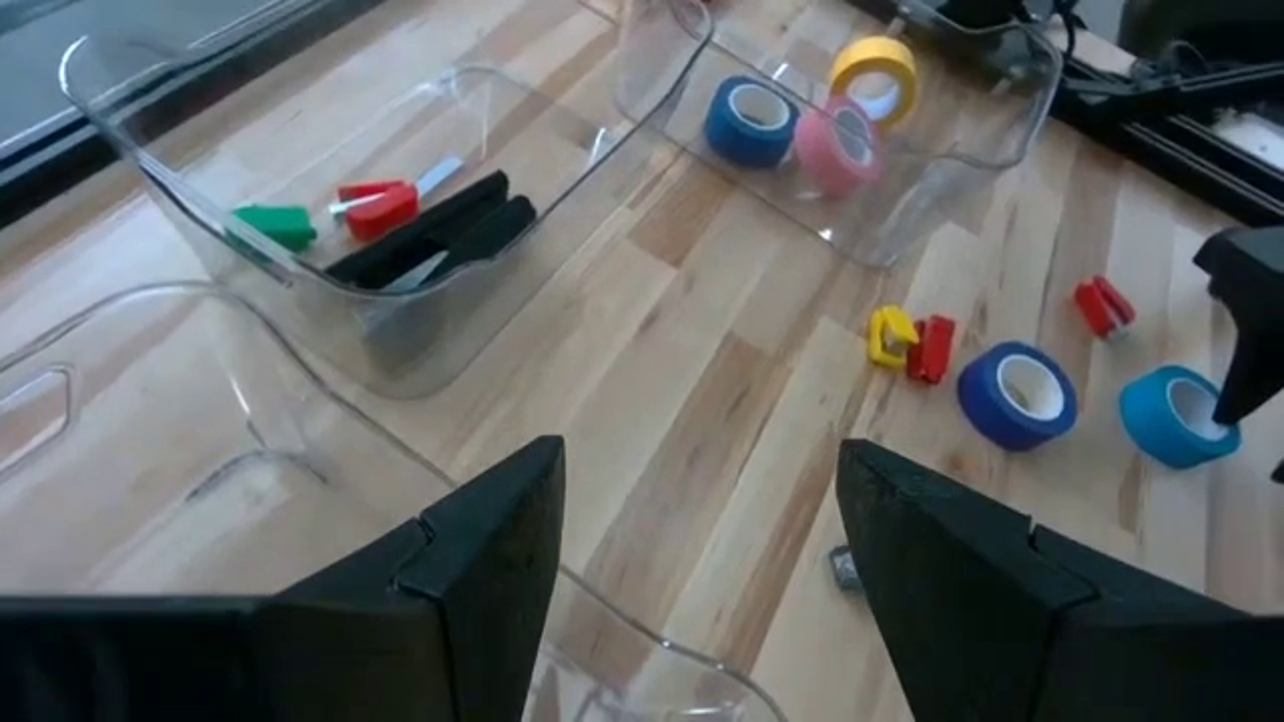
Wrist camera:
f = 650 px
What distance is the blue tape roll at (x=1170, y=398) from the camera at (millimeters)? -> Roughly 415 mm.
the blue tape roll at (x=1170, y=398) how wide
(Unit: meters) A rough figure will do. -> Approximately 0.06 m.
